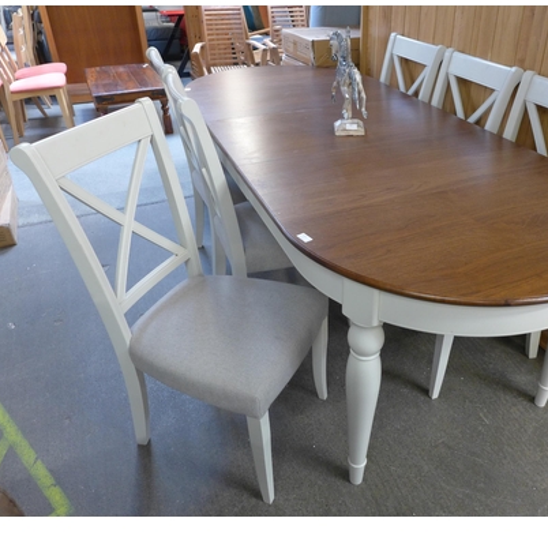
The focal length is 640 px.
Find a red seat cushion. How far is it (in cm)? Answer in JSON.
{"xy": [38, 83], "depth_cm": 461.0}
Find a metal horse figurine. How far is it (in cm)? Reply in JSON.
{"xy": [346, 83], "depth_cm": 229.9}
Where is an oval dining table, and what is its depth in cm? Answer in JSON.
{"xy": [416, 221], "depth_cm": 179.5}
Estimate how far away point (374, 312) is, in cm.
163.1
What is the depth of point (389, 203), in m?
1.887
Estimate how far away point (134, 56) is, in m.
6.378
